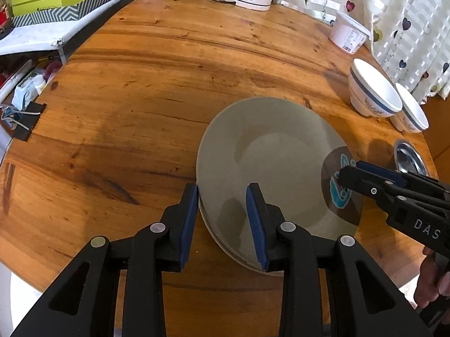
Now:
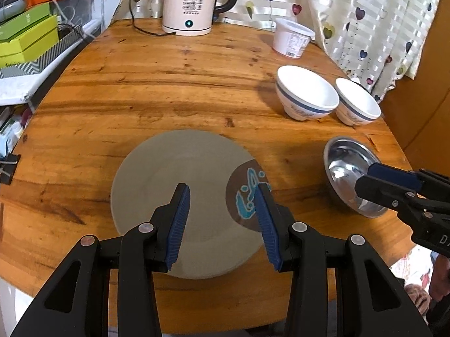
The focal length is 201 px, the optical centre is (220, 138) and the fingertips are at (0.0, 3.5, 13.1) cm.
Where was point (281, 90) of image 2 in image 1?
[358, 81]
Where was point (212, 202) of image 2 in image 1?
[307, 186]
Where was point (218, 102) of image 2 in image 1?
[293, 79]
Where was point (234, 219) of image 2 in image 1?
[329, 208]
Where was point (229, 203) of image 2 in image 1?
[324, 189]
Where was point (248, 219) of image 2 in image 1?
[341, 209]
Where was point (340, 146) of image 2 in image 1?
[401, 149]
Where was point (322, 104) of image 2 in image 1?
[392, 104]
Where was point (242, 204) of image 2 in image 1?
[336, 192]
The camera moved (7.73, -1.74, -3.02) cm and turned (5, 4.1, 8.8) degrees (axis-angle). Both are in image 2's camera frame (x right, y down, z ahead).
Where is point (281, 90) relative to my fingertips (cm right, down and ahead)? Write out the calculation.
Same point in image 1: (358, 81)
Lens distortion: too large to triangulate
Estimated depth ≈ 27.9 cm
Right of the camera ≈ 9.1 cm
Down from the camera ≈ -7.1 cm
Offset = (right, down, depth) − fingertips = (9.1, -7.1, 27.9) − (0.0, 3.5, 13.1) = (9.1, -10.6, 14.8) cm
Between the fingers? no
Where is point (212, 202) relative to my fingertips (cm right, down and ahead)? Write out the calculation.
Same point in image 1: (307, 186)
Lens distortion: too large to triangulate
Estimated depth ≈ 18.5 cm
Right of the camera ≈ -0.8 cm
Down from the camera ≈ 6.1 cm
Offset = (right, down, depth) − fingertips = (-0.8, 6.1, 18.5) − (0.0, 3.5, 13.1) = (-0.8, 2.6, 5.4) cm
Between the fingers? no
